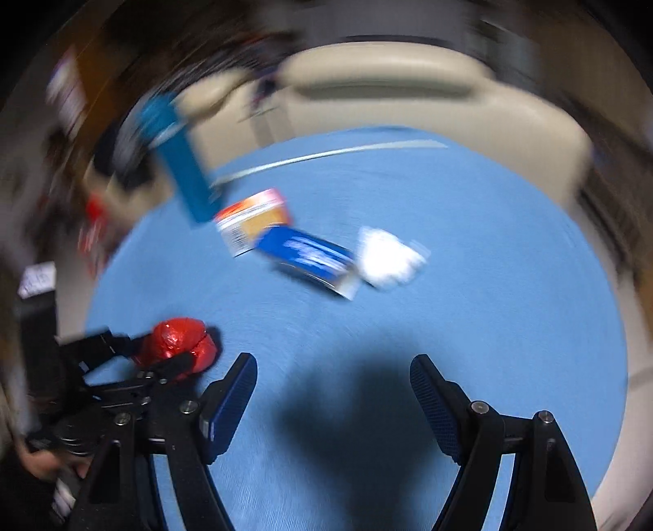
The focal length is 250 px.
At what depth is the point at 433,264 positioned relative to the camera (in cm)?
25.9

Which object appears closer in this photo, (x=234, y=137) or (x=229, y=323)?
(x=229, y=323)

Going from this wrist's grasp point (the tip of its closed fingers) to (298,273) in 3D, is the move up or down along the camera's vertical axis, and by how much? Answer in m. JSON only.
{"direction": "up", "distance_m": 0.051}

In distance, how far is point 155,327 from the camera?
18.5 centimetres

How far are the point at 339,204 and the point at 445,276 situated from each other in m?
0.185

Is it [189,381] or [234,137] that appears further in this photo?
[234,137]

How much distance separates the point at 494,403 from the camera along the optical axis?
160 millimetres

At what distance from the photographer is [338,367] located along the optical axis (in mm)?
203

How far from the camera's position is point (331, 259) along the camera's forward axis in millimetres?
206

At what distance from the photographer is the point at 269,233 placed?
23.1cm

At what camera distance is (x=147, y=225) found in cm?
41.7

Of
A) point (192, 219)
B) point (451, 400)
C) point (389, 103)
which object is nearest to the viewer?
point (451, 400)

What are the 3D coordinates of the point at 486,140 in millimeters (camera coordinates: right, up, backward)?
(400, 375, -470)

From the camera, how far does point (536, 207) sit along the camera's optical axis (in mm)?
313

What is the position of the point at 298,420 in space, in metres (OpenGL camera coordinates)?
(-0.025, -0.105, -0.177)

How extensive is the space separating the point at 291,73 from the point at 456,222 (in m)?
0.569

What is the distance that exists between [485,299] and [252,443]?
0.254m

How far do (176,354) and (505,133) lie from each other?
0.769 metres

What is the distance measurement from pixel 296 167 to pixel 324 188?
11.7cm

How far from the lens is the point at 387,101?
49.1cm

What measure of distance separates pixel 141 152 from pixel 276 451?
42.69 inches

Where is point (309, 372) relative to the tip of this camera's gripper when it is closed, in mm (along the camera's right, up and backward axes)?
(-19, -36, -74)

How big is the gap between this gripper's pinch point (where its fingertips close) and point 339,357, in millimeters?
83

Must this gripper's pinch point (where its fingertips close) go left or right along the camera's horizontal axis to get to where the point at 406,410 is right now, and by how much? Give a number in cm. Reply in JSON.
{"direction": "right", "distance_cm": 5.8}

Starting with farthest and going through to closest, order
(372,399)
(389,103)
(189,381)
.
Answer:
(389,103), (189,381), (372,399)

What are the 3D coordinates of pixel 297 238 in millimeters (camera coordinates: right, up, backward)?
(-30, 43, -221)

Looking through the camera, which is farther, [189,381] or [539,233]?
[539,233]
